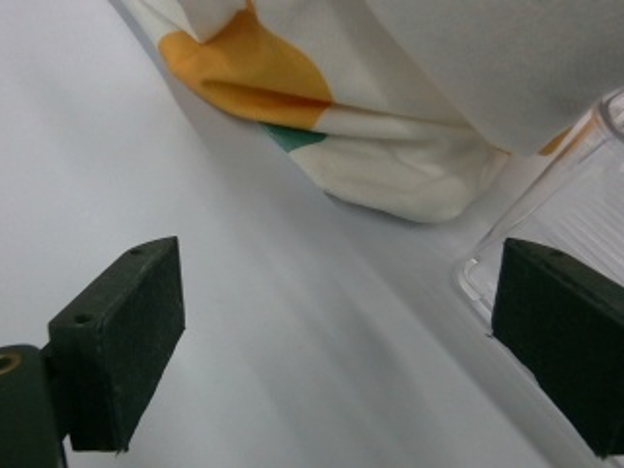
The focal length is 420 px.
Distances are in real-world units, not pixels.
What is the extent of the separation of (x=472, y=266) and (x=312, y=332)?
6.6 cm

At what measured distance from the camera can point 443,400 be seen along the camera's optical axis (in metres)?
0.136

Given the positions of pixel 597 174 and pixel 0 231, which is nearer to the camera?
pixel 0 231

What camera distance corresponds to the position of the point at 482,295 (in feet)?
0.506

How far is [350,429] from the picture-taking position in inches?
5.05

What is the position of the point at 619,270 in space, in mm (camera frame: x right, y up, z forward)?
(119, -14, 165)

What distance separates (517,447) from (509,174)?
11.1cm

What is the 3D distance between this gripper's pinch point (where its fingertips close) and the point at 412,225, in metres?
0.066

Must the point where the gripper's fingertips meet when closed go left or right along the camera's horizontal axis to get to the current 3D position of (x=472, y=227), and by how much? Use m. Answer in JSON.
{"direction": "right", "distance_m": 0.058}

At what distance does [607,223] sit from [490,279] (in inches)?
2.48

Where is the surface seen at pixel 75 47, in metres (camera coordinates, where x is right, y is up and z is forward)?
(-0.110, 0.086, 0.192)

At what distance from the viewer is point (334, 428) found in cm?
12.8

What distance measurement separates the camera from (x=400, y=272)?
155mm

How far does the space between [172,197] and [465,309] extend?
11.5cm

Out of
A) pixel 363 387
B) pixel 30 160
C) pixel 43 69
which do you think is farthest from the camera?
pixel 43 69

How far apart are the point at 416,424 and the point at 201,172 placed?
119mm

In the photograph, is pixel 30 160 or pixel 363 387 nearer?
pixel 363 387

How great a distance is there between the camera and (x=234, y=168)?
0.172m

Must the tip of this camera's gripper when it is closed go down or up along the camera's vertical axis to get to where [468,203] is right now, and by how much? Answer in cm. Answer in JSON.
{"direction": "up", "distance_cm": 2.0}

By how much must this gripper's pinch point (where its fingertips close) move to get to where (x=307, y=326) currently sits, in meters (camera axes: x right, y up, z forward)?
(-0.008, -0.022, 0.028)

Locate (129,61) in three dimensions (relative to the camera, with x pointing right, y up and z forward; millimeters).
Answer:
(-84, 80, 192)

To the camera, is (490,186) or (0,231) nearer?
(0,231)

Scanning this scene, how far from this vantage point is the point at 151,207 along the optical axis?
0.515ft

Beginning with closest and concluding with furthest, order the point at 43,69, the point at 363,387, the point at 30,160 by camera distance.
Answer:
1. the point at 363,387
2. the point at 30,160
3. the point at 43,69

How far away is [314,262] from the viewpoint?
0.501ft

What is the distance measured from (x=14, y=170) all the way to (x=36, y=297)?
0.178ft

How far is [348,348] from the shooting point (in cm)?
13.9
